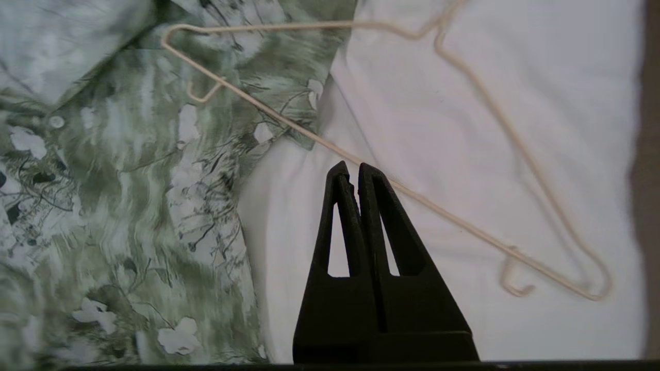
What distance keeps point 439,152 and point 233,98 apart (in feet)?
0.595

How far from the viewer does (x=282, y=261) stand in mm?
296

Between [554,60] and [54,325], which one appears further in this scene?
[54,325]

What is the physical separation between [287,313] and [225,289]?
6.2cm

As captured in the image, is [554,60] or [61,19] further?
[61,19]

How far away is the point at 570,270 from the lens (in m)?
0.241

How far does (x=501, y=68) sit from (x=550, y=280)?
0.161 m

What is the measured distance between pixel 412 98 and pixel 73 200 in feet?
1.208

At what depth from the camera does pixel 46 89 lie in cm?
34.2

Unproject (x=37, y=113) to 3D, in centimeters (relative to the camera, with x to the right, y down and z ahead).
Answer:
(-30.8, -7.8, 34.4)

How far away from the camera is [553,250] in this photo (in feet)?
0.797

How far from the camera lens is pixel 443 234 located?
258 mm

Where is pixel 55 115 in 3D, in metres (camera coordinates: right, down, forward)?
(-0.284, -0.074, 0.339)

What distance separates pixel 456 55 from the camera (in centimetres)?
24.3

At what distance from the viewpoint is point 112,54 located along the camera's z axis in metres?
0.316

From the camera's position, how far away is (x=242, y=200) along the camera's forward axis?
0.301m

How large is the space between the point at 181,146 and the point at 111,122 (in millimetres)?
85

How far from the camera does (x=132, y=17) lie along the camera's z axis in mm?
298

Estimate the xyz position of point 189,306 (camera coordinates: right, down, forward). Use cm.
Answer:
(-13.8, 11.8, 32.2)

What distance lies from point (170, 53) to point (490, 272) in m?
0.332
